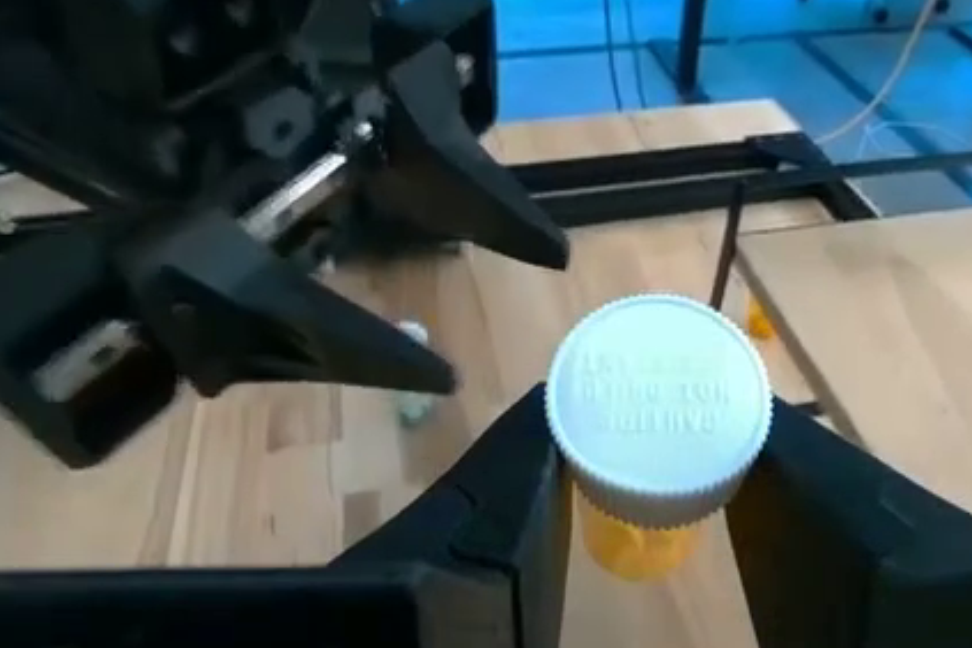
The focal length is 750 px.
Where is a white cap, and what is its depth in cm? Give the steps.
Location: (660, 382)
Endpoints: (609, 303), (713, 511)
Size in the image = √((713 − 609)² + (511 − 303)²) = 233 px
Actual size ≈ 2.8 cm
Distance = focal length × actual size / size in the image = 750 × 2.8 / 233 = 9.0 cm
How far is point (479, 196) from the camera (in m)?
0.243
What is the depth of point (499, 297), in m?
0.550
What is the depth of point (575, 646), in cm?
35.6
